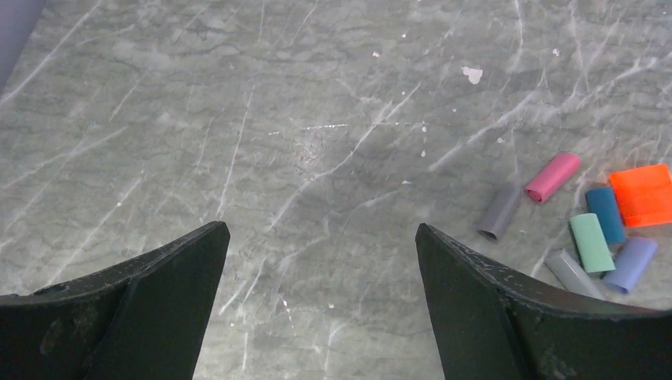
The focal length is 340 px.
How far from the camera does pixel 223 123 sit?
225 mm

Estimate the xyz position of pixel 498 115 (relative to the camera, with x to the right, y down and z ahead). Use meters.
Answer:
(0.100, -0.047, 0.208)

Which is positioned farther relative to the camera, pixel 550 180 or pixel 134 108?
pixel 134 108

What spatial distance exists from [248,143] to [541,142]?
18.0 centimetres

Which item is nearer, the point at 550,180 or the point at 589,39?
the point at 550,180

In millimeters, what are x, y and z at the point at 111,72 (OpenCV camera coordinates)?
(-161, -86, 244)

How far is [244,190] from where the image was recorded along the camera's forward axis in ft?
0.70

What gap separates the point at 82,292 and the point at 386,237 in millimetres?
150

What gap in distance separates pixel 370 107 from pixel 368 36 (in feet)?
0.17

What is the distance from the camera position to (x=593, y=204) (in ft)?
0.61

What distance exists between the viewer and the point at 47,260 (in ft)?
0.71

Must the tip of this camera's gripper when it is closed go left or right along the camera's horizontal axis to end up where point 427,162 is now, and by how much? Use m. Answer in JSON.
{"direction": "right", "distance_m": 0.062}

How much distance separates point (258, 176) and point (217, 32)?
113mm

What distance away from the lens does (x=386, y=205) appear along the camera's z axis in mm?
203

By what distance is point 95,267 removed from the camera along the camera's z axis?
0.21m

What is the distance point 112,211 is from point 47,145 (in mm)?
74

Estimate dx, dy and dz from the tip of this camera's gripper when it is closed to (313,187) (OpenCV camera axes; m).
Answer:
(-0.007, -0.020, 0.060)

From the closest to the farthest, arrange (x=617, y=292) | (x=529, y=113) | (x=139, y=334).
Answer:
(x=139, y=334)
(x=617, y=292)
(x=529, y=113)

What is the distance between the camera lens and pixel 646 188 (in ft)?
0.58

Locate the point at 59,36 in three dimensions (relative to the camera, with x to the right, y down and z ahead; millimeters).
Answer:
(-208, -118, 256)

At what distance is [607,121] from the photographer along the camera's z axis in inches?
7.90

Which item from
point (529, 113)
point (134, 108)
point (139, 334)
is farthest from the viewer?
point (134, 108)

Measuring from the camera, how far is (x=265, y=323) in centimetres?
19.4

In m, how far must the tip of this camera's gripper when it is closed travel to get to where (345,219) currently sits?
0.06

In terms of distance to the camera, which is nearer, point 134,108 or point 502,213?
point 502,213

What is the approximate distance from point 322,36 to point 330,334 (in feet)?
0.62

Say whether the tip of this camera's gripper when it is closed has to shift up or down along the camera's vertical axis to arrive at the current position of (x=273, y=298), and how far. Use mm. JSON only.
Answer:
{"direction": "down", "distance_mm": 44}
